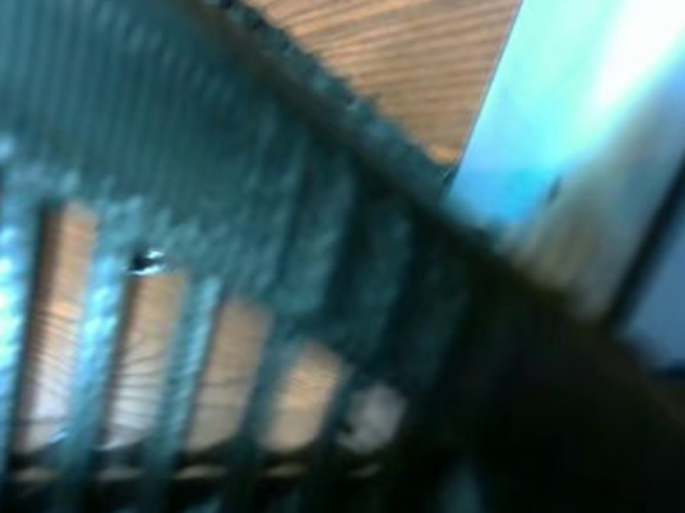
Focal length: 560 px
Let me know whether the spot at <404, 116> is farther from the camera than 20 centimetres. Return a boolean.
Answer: true
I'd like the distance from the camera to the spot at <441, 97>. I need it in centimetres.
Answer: approximately 30.6 centimetres
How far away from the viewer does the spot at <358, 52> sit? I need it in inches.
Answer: approximately 13.2 inches
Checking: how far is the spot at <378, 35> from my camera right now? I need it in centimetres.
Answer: approximately 32.9 centimetres
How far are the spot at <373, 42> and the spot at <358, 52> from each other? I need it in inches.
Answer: approximately 0.4 inches
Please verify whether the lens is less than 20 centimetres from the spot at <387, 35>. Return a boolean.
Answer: false
